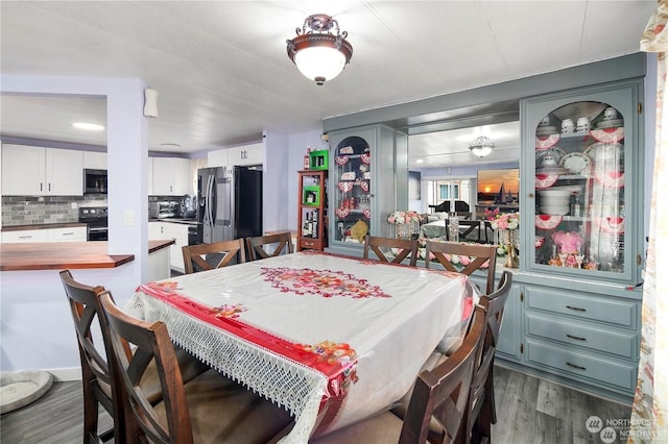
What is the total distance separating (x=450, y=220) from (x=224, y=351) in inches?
116

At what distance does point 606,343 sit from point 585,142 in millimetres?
1383

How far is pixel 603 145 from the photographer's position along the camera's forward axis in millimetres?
2166

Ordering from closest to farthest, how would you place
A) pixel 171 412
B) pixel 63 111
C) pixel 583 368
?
1. pixel 171 412
2. pixel 583 368
3. pixel 63 111

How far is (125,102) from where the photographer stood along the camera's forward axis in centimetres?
240

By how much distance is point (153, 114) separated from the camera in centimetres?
245

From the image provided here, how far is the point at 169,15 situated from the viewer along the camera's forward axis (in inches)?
62.0

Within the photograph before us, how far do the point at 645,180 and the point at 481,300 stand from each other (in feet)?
6.27

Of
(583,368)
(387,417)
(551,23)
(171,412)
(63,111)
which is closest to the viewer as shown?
(171,412)

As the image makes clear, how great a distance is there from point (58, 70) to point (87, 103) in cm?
95

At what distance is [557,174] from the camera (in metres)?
2.35

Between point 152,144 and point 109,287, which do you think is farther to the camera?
point 152,144

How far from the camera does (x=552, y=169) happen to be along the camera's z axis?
7.76 feet

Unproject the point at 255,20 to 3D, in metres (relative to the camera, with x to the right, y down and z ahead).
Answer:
(-0.40, -1.03, 1.61)

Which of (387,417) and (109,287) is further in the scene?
(109,287)

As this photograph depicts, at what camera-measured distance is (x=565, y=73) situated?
2.20 metres

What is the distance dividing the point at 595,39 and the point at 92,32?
9.36 feet

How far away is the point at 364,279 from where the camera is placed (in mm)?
1737

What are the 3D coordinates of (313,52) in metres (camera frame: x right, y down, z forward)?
(-0.10, -0.83, 1.54)

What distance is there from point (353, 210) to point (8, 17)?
112 inches

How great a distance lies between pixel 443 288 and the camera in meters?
1.60

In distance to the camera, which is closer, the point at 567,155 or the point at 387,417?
the point at 387,417

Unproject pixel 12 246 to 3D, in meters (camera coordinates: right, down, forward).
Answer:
(-2.74, 0.21, 2.68)
